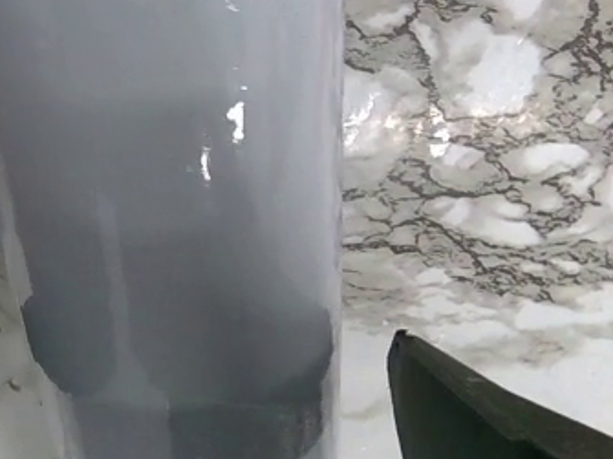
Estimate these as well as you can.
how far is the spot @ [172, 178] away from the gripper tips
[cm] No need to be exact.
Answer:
5 centimetres.
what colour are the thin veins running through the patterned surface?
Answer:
dark grey-brown
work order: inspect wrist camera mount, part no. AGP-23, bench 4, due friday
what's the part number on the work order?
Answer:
the part number is AGP-23.
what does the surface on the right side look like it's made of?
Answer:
marble or a marble-look material
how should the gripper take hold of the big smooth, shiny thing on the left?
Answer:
grip it gently but firmly from both sides, since its glossy surface could slip.
